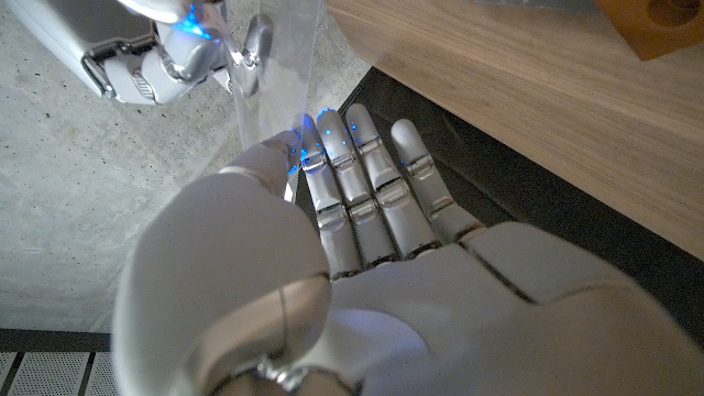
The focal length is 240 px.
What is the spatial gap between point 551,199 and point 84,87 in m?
1.061

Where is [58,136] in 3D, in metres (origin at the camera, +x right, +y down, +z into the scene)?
(-0.778, -0.168, 0.663)

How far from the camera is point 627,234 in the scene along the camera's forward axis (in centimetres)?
32.7

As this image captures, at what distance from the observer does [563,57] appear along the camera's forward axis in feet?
0.773

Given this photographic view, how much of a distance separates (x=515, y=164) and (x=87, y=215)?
1196 millimetres

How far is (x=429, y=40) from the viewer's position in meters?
0.404

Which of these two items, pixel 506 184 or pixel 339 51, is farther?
pixel 339 51

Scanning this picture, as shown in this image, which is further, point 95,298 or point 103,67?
point 95,298

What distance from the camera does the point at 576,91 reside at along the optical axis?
249 mm

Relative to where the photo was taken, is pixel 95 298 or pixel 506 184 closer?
pixel 506 184

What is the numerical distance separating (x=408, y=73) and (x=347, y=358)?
24.78 inches

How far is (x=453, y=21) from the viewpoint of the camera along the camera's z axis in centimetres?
32.6

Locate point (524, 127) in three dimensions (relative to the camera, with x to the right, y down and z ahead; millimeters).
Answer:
(261, -105, 359)

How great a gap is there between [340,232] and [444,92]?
0.481 m

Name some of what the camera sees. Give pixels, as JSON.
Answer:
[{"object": "clear plastic screen protector", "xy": [279, 32]}]

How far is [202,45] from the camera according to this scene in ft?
0.394

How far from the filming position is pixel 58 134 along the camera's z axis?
66.0 cm

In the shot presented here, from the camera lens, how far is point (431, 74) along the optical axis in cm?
48.5
